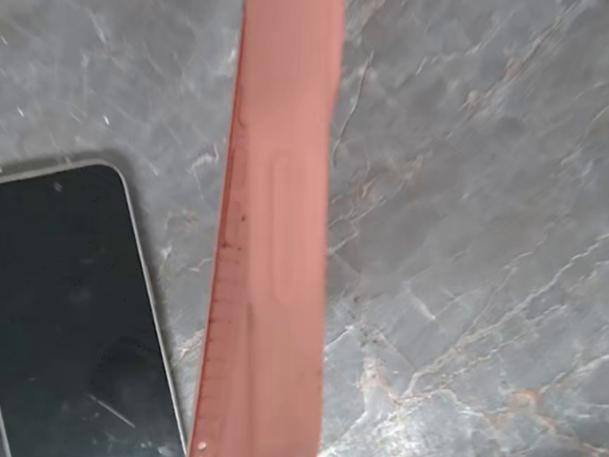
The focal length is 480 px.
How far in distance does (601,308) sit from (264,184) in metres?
0.229

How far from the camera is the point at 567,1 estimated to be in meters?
0.245

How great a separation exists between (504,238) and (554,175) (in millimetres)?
38

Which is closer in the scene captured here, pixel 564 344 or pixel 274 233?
pixel 274 233

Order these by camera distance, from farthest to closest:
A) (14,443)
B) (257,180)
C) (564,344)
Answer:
(564,344) → (14,443) → (257,180)

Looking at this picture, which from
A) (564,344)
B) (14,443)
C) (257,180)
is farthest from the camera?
(564,344)

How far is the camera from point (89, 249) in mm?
214

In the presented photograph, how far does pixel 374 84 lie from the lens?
23.3 cm

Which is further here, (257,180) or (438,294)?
(438,294)

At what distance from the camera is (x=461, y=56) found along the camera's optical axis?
0.780 feet

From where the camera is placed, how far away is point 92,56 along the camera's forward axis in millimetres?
224

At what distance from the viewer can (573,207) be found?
9.24 inches

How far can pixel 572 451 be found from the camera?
0.222 metres

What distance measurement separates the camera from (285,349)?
0.207 feet

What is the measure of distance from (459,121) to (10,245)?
215mm

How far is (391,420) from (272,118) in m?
0.190

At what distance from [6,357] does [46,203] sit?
0.068 m

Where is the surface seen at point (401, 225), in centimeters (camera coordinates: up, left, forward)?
(0.0, -4.5, 22.7)

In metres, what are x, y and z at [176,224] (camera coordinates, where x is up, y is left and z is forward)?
(0.001, 0.060, 0.219)

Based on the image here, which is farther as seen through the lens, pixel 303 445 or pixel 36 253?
pixel 36 253

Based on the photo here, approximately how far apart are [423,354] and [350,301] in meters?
0.042

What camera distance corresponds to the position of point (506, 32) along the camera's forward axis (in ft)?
0.790

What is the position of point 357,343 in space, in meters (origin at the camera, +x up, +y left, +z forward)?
(-0.052, -0.024, 0.220)
